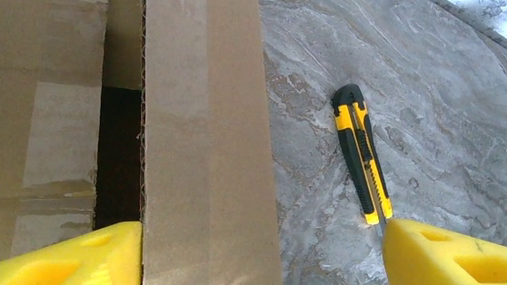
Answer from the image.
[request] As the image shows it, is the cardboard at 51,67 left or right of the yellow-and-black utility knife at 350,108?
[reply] Left
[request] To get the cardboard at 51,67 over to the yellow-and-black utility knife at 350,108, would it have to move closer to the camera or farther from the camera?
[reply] Farther
